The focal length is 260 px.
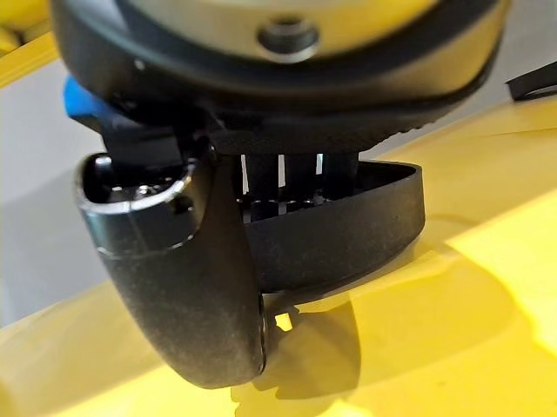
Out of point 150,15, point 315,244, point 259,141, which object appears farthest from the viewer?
point 315,244

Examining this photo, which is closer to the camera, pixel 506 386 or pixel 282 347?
pixel 506 386

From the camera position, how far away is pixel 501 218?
4.96 inches

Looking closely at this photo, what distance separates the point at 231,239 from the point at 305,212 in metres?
0.04

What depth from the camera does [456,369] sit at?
77 millimetres

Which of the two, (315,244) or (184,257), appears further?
(315,244)

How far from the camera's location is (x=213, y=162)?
0.07 meters

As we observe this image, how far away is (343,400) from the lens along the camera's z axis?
0.08 m

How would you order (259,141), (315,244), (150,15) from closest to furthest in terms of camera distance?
(150,15) → (259,141) → (315,244)

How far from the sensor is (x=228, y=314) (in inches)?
2.96

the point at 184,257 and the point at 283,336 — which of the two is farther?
the point at 283,336

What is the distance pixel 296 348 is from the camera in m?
0.11

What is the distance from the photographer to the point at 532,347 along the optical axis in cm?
7.3

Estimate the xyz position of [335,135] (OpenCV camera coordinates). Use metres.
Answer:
(0.015, -0.021, 0.066)

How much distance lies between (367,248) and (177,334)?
7.8 cm

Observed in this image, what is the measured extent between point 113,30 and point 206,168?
30 mm

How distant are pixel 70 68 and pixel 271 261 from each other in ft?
0.27

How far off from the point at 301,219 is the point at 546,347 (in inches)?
3.15

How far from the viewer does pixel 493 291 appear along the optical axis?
9.5 centimetres

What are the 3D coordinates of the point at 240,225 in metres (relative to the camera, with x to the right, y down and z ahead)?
(-0.011, 0.002, 0.076)

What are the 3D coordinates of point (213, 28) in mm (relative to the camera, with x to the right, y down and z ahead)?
(-11, -33, 45)

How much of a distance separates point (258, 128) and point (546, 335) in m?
0.10

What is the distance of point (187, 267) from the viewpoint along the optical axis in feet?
0.21
